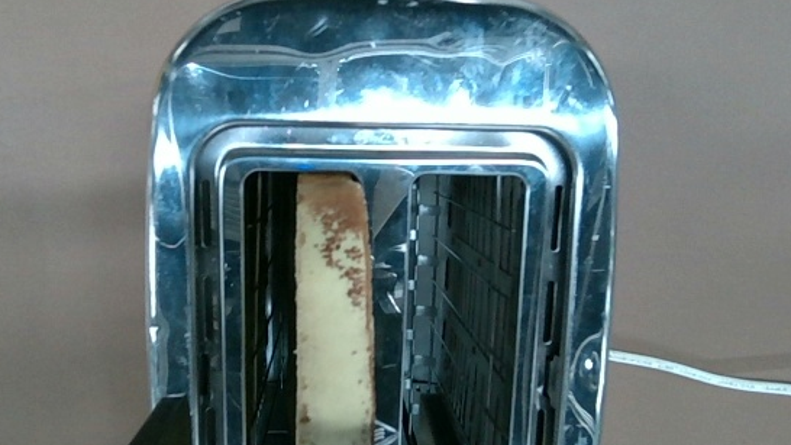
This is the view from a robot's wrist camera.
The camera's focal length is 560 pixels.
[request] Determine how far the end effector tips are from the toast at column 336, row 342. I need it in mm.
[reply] 42 mm
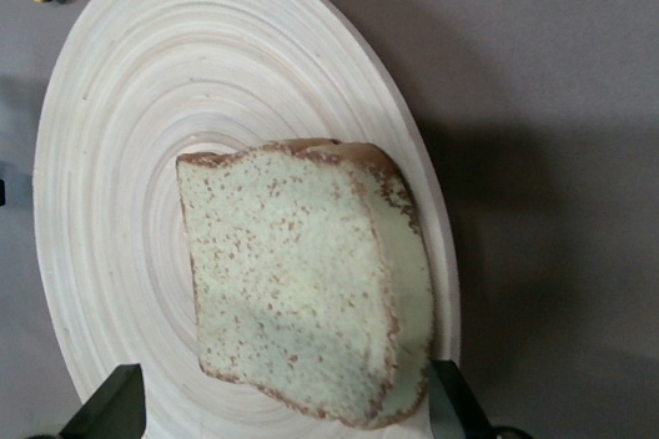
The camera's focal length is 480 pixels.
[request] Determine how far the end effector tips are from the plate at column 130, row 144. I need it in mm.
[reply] 187 mm
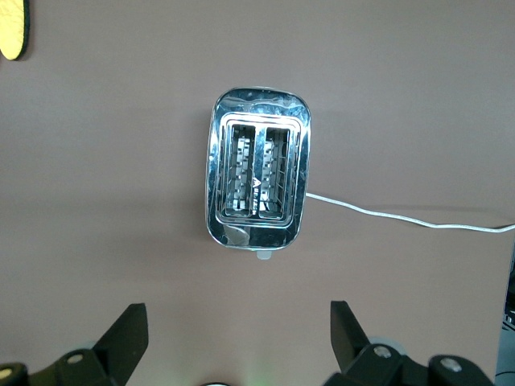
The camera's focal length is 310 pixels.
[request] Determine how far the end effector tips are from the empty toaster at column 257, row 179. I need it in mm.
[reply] 321 mm
